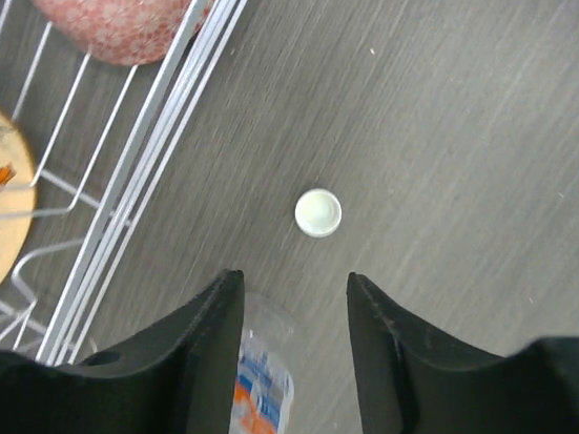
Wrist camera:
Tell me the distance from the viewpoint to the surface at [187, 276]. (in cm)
31.1 cm
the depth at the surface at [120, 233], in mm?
306 mm
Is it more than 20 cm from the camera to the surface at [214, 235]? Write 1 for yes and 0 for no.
1
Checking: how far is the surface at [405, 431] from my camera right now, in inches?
2.8 in
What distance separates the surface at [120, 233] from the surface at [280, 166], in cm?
12.8 cm
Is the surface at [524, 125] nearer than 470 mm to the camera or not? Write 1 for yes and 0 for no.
1
